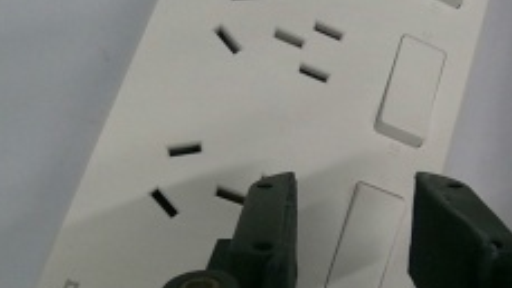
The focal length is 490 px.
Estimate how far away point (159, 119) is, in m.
0.116
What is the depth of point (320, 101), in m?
0.125
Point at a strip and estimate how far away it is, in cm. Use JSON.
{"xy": [217, 85], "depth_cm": 12.0}
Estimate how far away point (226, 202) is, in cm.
11.7
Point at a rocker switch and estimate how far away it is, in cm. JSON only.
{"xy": [363, 244], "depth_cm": 12.3}
